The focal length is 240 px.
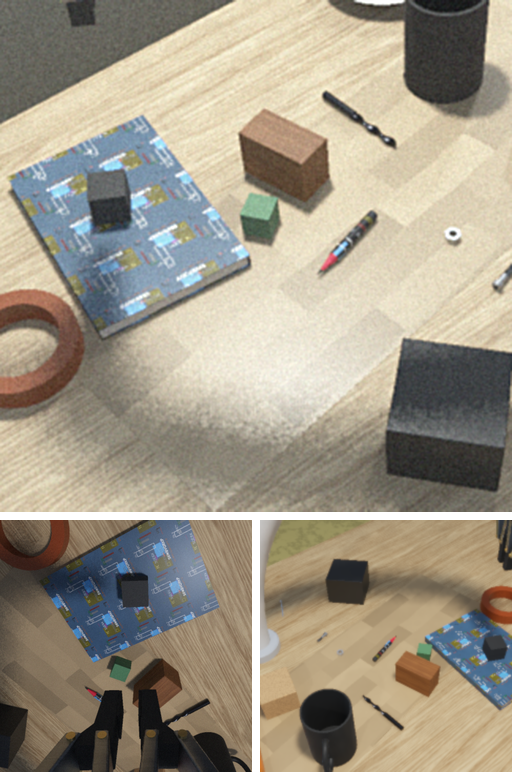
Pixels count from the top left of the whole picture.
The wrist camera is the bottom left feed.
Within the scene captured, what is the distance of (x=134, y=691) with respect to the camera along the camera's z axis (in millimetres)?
416

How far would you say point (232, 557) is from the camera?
1.083ft

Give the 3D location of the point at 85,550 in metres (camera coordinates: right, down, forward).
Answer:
(-0.057, -0.136, 0.343)

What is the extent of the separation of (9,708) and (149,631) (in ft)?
1.029

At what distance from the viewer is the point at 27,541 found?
1.129ft

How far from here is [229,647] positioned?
392mm

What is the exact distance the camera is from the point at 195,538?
324mm

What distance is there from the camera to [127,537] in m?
0.316

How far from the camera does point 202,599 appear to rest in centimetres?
34.4

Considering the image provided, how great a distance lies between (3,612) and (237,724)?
0.475 metres

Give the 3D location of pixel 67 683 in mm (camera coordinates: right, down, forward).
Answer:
(-108, 68, 447)

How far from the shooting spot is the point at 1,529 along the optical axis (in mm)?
337

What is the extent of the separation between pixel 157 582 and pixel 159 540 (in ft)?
0.181

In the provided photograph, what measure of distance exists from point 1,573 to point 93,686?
0.235 metres

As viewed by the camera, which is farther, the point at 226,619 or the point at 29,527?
the point at 226,619

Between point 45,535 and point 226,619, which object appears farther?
point 226,619
